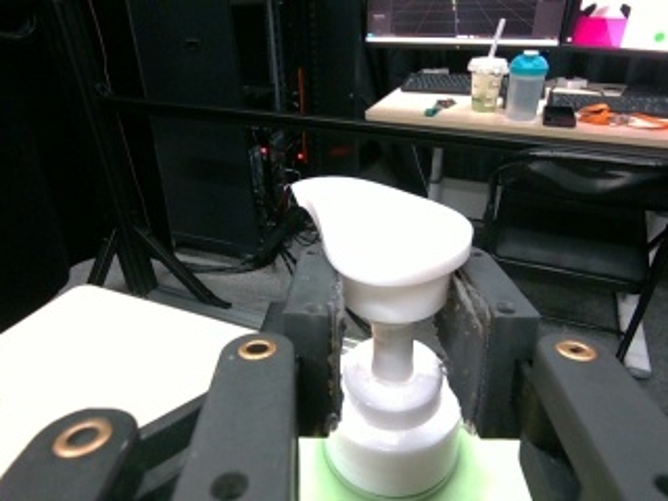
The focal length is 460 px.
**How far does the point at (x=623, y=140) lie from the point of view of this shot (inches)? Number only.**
38.5

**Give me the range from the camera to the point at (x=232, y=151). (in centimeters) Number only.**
167.1

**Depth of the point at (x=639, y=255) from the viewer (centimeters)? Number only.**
113.5

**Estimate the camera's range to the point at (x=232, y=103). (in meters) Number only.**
1.538

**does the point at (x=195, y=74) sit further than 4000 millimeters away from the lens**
Nope.

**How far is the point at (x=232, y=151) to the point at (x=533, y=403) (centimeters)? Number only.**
169.4

